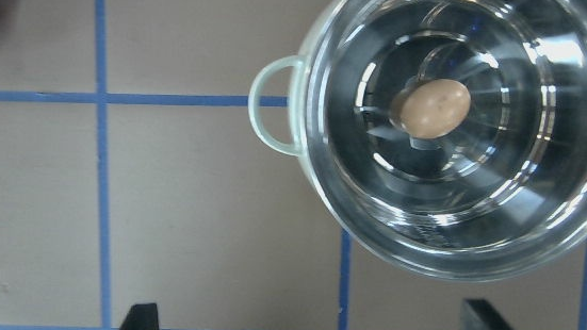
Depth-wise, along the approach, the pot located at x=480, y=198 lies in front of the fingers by 27 centimeters.
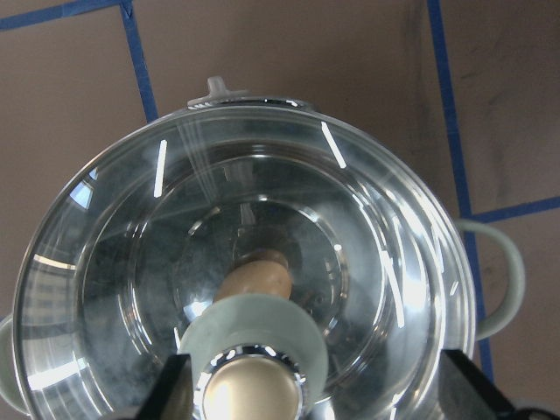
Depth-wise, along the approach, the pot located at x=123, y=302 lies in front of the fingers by 9 centimeters.
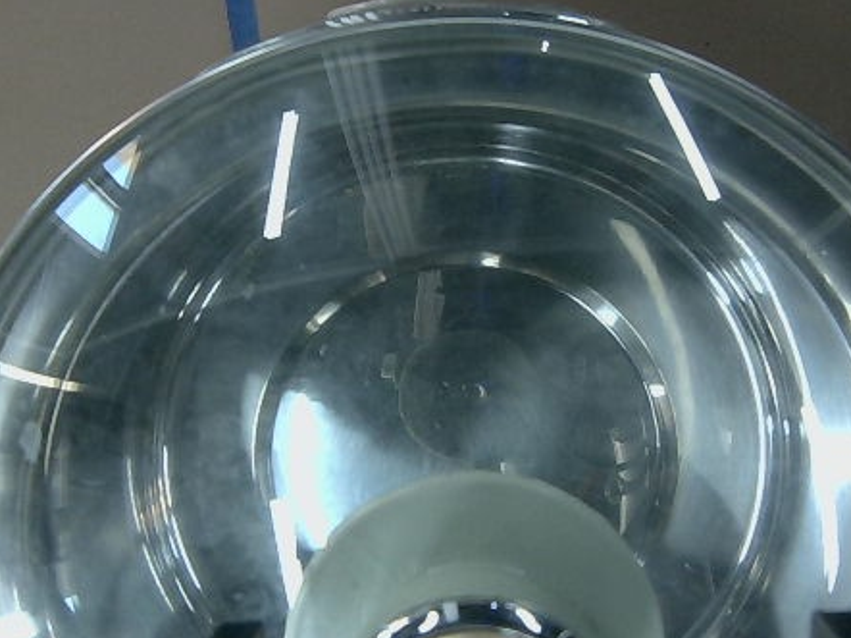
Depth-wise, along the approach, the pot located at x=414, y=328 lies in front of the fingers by 10 centimeters.
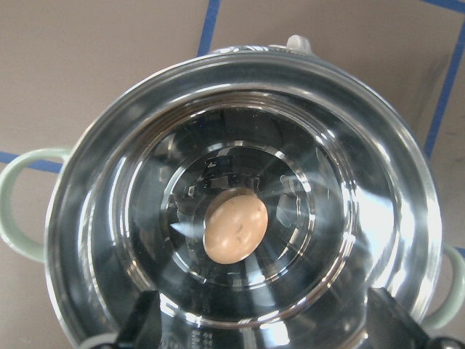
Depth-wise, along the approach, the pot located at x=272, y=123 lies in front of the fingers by 15 centimeters.
